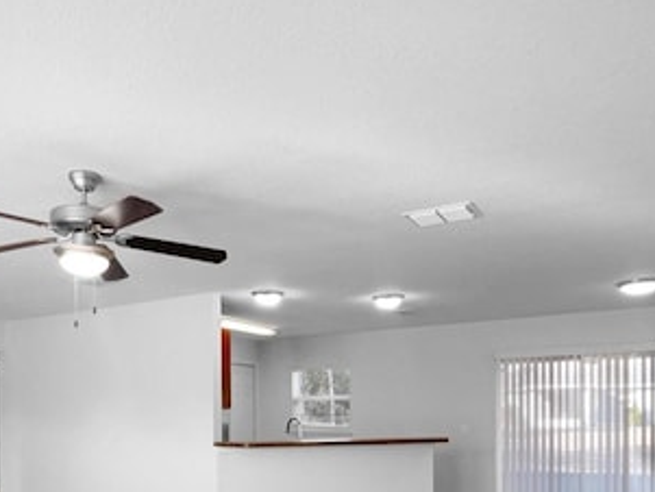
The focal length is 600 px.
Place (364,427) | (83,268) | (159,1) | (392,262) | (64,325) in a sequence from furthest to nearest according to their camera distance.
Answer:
(364,427) → (64,325) → (392,262) → (83,268) → (159,1)

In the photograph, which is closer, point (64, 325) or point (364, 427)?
point (64, 325)

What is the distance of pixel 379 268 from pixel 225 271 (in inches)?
48.0

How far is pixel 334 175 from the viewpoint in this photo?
2.86 meters

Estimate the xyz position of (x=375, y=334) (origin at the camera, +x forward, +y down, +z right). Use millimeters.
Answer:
(8358, 1279, 649)

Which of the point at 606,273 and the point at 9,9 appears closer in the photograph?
the point at 9,9

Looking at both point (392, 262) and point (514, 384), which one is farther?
point (514, 384)

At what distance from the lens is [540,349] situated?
7184 mm

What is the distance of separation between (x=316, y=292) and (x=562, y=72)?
383cm

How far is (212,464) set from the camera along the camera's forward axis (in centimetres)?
513

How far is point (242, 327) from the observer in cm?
758

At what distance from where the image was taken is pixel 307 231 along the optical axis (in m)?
3.74

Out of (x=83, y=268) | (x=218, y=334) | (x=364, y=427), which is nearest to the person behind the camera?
(x=83, y=268)

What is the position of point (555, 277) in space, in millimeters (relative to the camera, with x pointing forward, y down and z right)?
(5186, 308, 1889)

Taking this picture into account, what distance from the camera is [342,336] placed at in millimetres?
8550

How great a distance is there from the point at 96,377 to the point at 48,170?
4.02m

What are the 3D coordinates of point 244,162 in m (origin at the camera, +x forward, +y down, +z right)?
(2.67, -0.34, -0.37)

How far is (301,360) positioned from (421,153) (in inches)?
256

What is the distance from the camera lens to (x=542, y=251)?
171 inches

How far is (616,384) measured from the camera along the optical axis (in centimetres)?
683

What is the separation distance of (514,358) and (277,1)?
6.47 meters

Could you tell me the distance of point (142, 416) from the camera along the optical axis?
5639mm

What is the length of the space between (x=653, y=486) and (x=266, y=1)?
6.90 m
